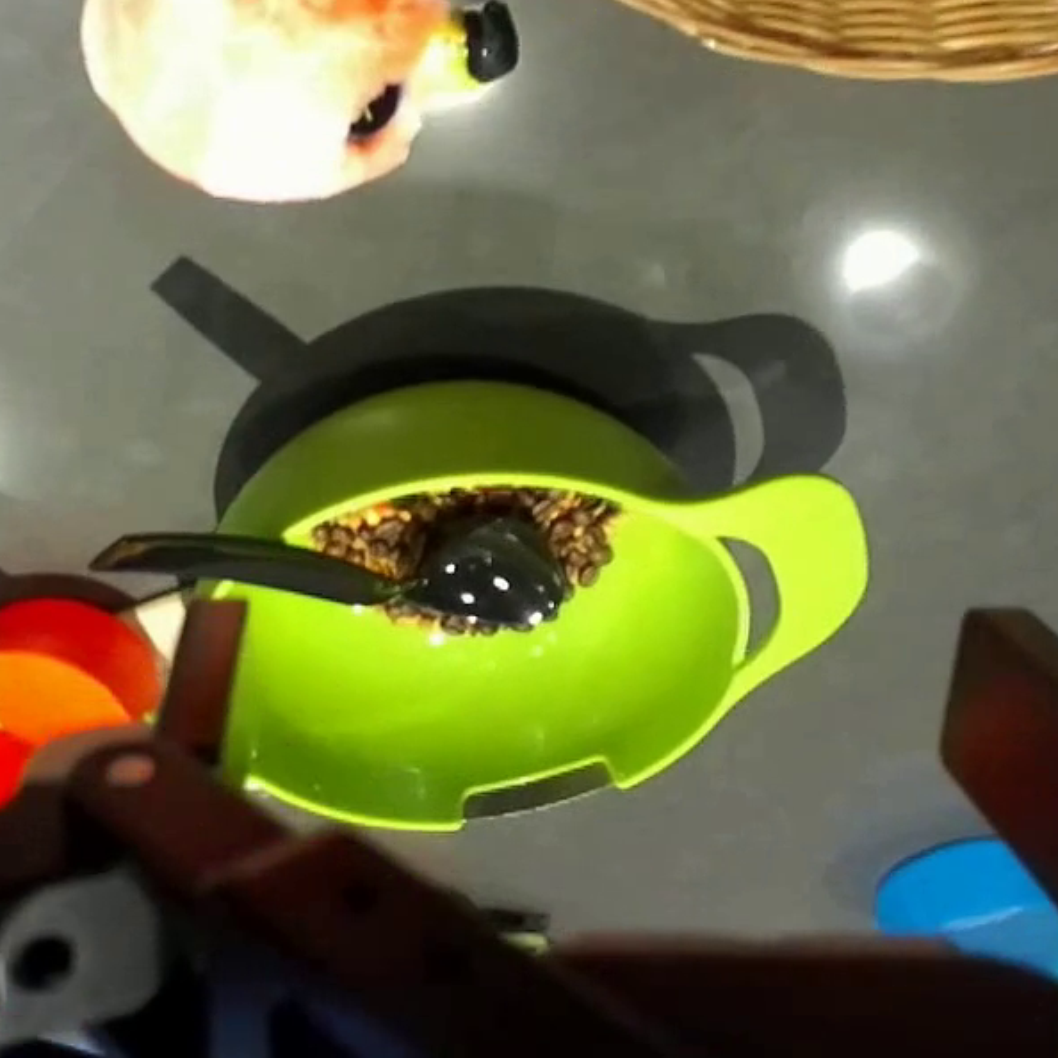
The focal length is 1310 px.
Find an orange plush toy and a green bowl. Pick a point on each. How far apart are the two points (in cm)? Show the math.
Orange plush toy: at (282, 41), depth ≈ 29.3 cm
Green bowl: at (401, 718), depth ≈ 52.2 cm
Offset across the image ≈ 19.0 cm
Depth offset = 52.2 − 29.3 = 22.9 cm
Distance = √(offset across the image² + depth offset²) = √(19.0² + 22.9²) = 29.8 cm
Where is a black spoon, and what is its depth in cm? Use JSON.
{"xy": [487, 576], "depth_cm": 46.8}
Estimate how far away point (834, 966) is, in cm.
9.4
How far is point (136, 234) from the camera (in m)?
0.408
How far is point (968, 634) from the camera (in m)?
0.159
